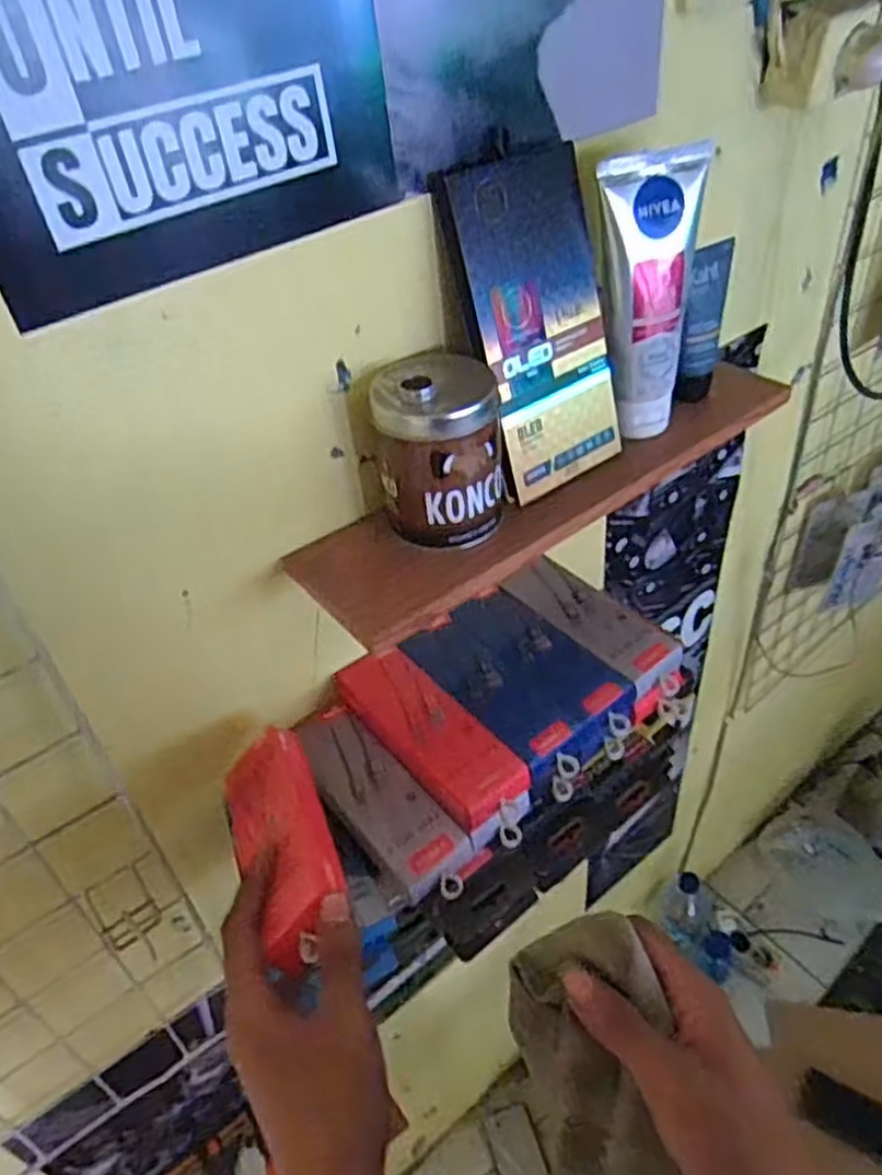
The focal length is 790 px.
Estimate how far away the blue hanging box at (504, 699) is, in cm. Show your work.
Endpoints: (456, 610), (594, 753)
Real size: about 14.4 cm
Size in pixels = sqrt((594 - 456)^2 + (753 - 610)^2) = 199 px
Distance = focal length * real size / size in pixels = 790 * 14.4 / 199 = 57.2 cm
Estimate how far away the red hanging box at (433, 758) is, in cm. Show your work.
Endpoints: (360, 659), (517, 821)
Real size: about 15.6 cm
Size in pixels = sqrt((517 - 360)^2 + (821 - 659)^2) = 226 px
Distance = focal length * real size / size in pixels = 790 * 15.6 / 226 = 54.5 cm
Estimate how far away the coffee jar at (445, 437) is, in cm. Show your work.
Endpoints: (430, 349), (443, 548)
Real size: about 12.0 cm
Size in pixels = sqrt((443 - 430)^2 + (548 - 349)^2) = 199 px
Distance = focal length * real size / size in pixels = 790 * 12.0 / 199 = 47.6 cm
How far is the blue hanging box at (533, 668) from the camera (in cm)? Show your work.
Endpoints: (455, 611), (601, 747)
Real size: about 15.0 cm
Size in pixels = sqrt((601 - 455)^2 + (747 - 611)^2) = 200 px
Distance = focal length * real size / size in pixels = 790 * 15.0 / 200 = 59.2 cm
